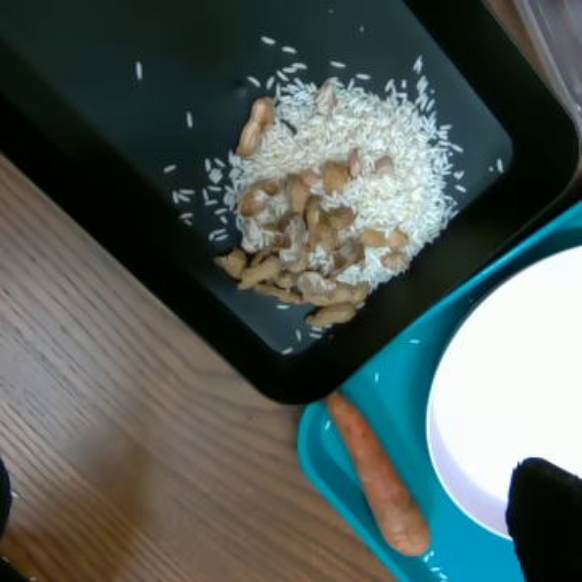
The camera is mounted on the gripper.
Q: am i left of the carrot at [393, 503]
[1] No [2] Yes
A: 2
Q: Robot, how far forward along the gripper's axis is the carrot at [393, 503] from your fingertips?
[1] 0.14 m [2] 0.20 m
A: 1
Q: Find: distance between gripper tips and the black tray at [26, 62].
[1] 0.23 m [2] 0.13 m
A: 1
